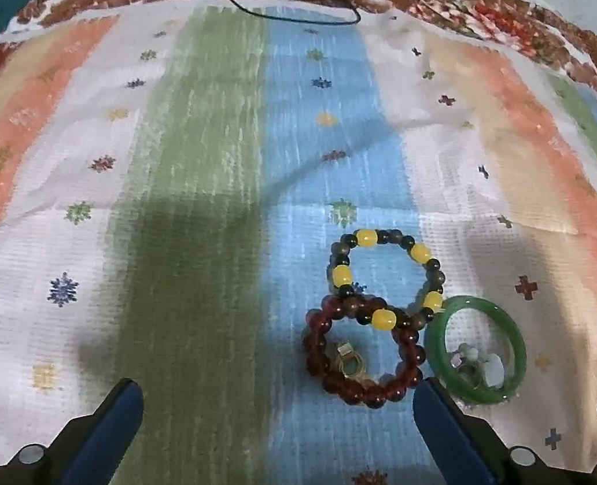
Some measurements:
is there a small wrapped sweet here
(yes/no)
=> No.
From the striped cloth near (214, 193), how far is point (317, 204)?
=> Approx. 2.9 inches.
